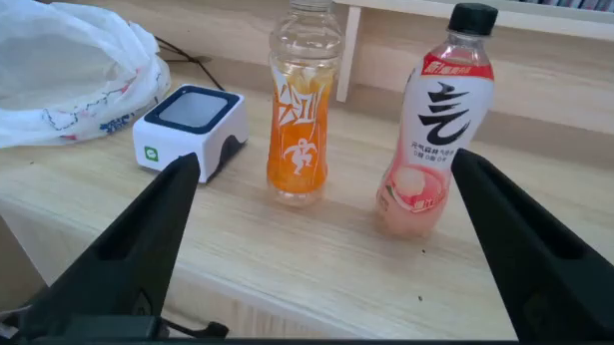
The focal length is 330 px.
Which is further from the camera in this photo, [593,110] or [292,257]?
[593,110]

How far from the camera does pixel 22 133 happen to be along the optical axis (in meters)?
0.39

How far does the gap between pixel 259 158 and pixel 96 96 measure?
13.14 inches

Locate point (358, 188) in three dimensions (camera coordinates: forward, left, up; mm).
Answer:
(396, -62, -21)

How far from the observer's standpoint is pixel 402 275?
299mm

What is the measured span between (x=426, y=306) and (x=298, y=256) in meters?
0.12

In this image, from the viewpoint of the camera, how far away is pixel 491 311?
275mm

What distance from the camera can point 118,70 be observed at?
609 millimetres

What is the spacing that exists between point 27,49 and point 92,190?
36.5 cm

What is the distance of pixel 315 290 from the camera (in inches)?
11.22

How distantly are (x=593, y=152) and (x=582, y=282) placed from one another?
0.57 metres

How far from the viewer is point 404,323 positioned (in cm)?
26.5

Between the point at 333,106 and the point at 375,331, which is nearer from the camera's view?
the point at 375,331

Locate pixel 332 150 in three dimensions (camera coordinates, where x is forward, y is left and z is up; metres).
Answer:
(0.460, -0.035, 0.031)

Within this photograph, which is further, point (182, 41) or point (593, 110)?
point (182, 41)

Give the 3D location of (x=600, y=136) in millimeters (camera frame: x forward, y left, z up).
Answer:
(541, -482, 60)

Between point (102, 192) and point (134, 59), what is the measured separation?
31.2cm

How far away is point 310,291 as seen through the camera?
28.4 cm

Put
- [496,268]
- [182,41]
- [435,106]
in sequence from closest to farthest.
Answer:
[496,268], [435,106], [182,41]

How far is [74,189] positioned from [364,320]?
13.13 inches

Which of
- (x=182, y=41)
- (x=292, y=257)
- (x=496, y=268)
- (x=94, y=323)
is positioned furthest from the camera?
(x=182, y=41)

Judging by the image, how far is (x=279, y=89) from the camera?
28.2cm

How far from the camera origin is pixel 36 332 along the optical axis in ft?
0.19
